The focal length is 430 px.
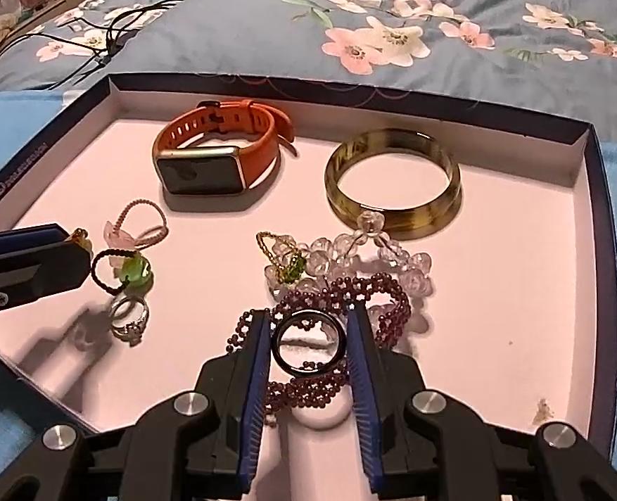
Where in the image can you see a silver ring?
(129, 319)

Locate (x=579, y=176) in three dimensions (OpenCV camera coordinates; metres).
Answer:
(0.127, -0.032, 0.172)

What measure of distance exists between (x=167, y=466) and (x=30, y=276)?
95 millimetres

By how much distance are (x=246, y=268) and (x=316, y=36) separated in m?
0.360

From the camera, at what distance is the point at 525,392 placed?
0.416ft

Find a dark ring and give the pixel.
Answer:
(307,344)

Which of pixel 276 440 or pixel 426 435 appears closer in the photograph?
pixel 426 435

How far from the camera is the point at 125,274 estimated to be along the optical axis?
17.2 centimetres

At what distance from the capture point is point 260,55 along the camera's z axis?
42.5 cm

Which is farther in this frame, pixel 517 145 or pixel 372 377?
pixel 517 145

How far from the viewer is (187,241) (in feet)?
0.622

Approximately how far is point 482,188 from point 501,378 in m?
0.092

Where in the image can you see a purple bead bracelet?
[360, 290]

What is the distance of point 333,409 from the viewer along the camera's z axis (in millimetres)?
135

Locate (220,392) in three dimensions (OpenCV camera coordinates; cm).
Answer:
(-1.9, 3.0, 8.8)

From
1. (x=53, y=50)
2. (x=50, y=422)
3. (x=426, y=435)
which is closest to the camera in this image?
(x=426, y=435)

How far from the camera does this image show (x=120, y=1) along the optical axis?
34.32 inches

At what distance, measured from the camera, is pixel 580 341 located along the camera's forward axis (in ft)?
0.421

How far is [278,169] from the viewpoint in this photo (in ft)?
0.696

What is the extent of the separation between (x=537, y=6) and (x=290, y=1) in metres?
0.461
